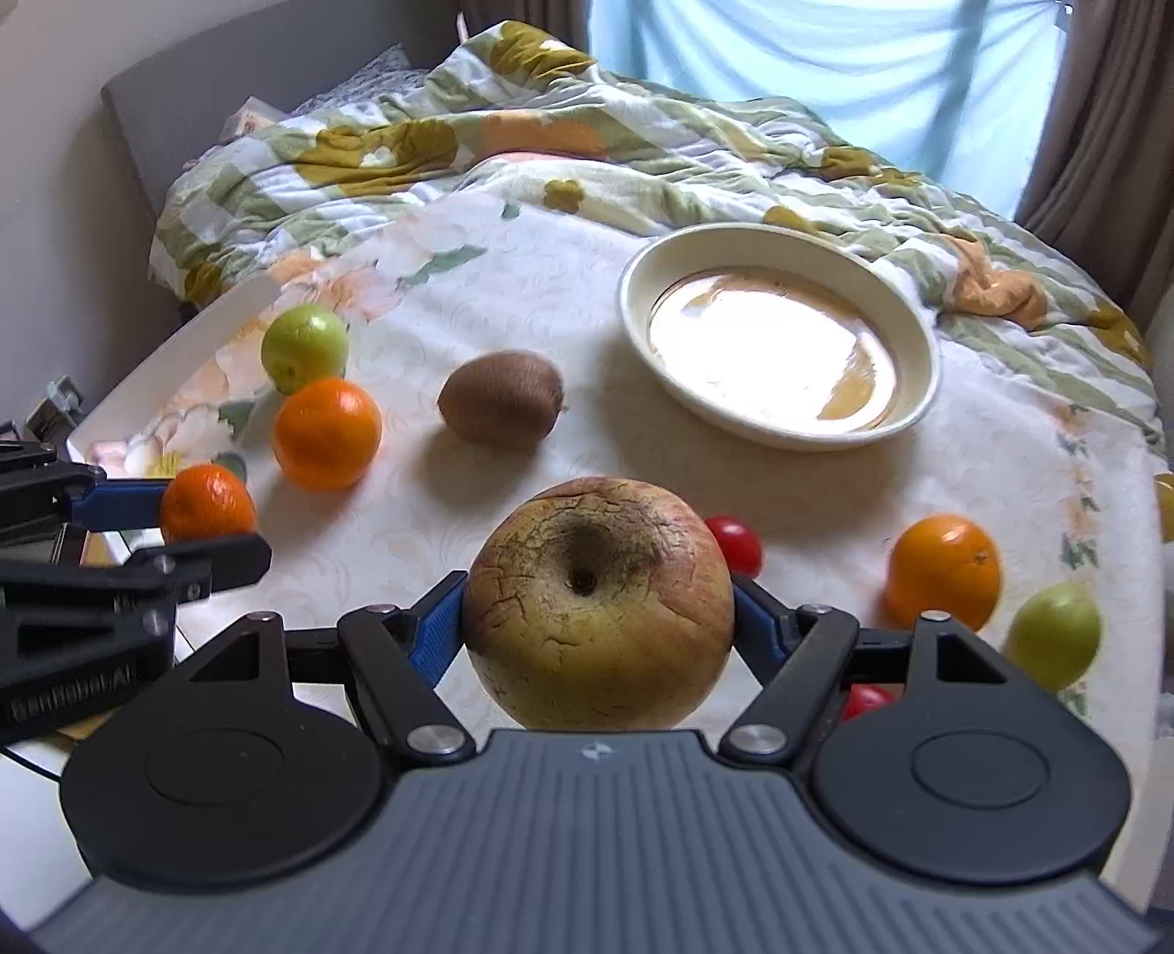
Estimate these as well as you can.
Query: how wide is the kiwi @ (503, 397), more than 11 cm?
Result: no
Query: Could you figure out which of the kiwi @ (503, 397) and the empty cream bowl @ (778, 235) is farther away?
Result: the empty cream bowl
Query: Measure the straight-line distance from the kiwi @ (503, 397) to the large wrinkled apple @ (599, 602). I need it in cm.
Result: 16 cm
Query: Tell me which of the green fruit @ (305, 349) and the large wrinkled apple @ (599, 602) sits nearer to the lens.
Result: the large wrinkled apple
